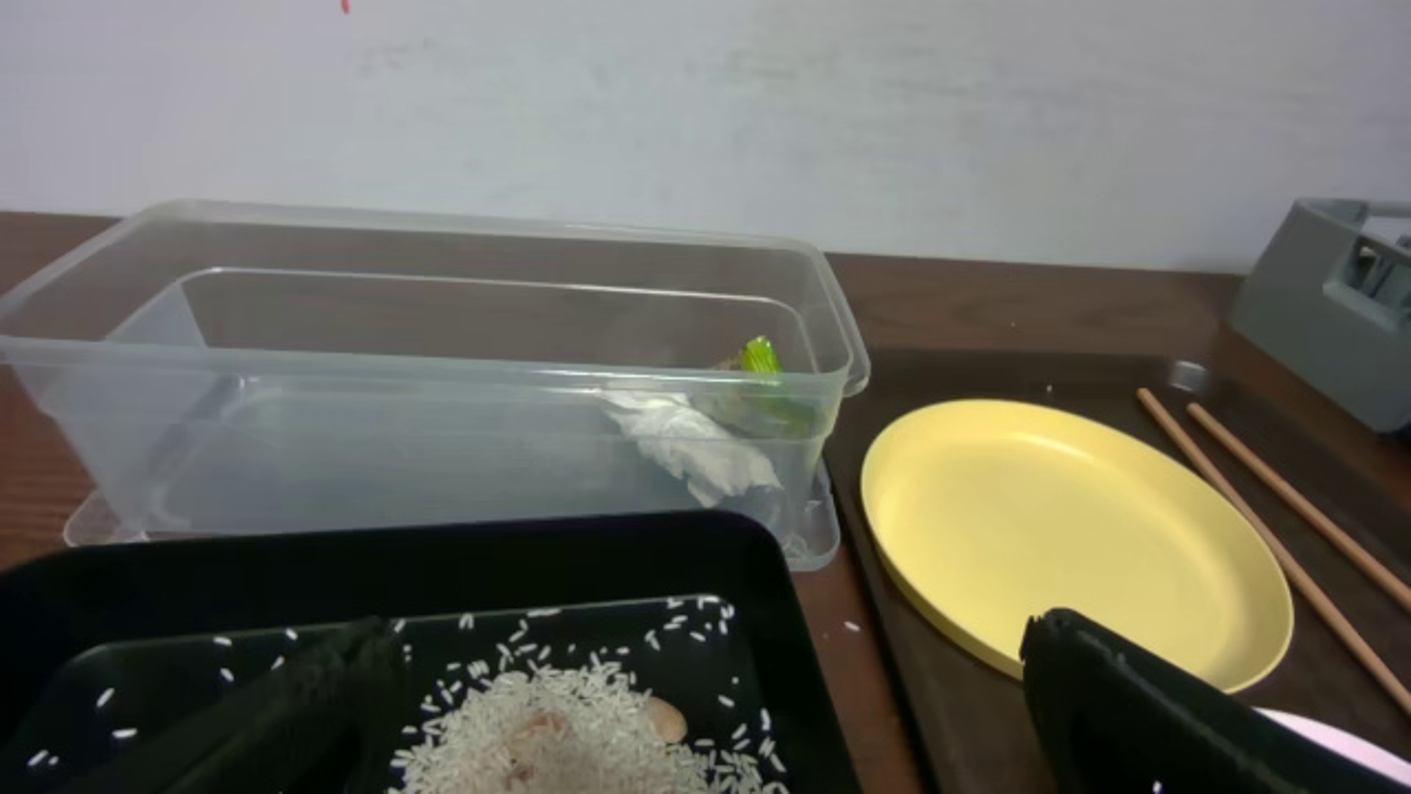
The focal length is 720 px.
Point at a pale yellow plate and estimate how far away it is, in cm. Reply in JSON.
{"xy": [1037, 517], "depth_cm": 35.0}
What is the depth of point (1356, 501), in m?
0.38
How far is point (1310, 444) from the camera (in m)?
0.41
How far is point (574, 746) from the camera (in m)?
0.23
